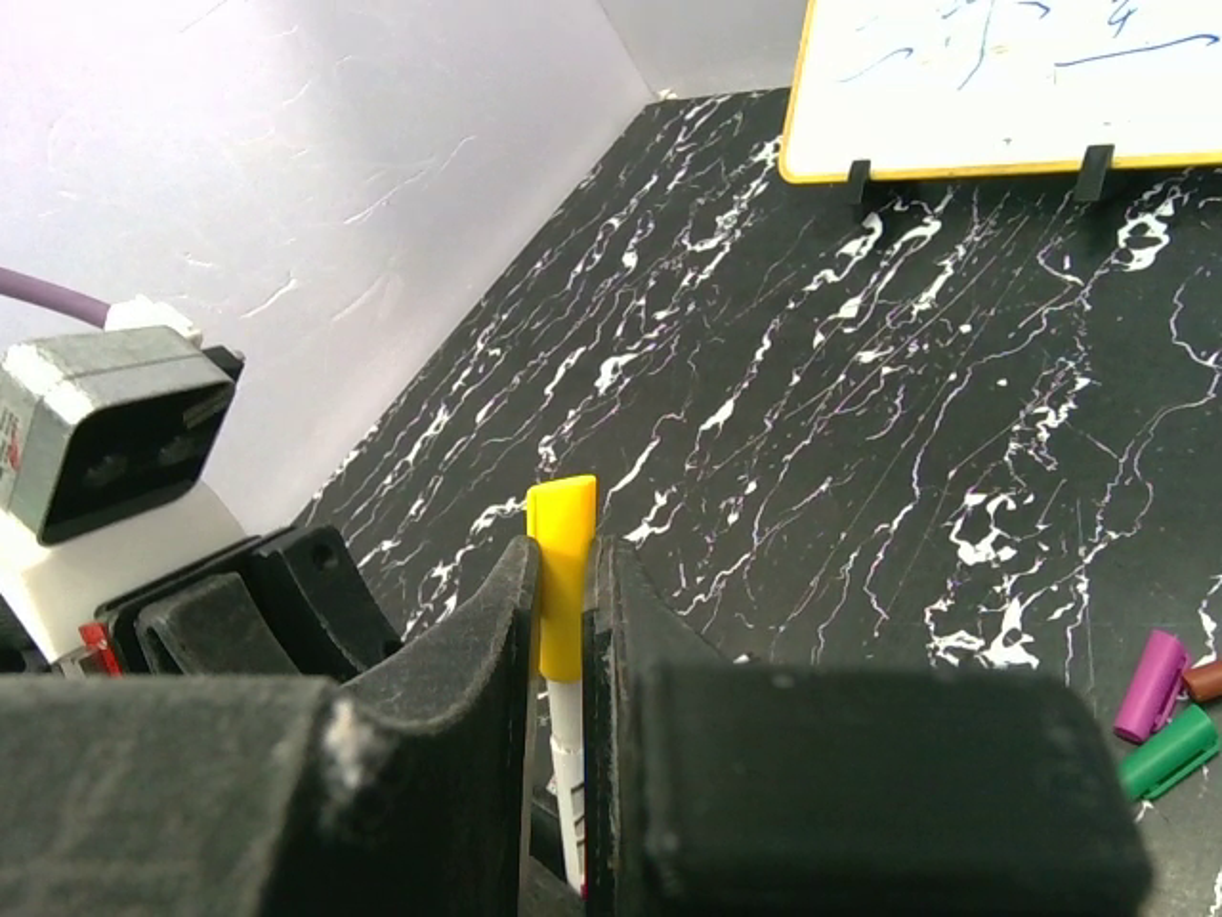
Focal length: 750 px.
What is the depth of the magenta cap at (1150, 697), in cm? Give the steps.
True size ≈ 4.2 cm
Endpoints: (1133, 740), (1175, 637)
Size in the image = sqrt((1175 - 1133)^2 + (740 - 637)^2) = 111 px
Depth = focal length * true size / size in the image = 750 * 4.2 / 111 = 28.4 cm
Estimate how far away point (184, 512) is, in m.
0.189
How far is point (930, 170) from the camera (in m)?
0.481
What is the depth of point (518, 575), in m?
0.116
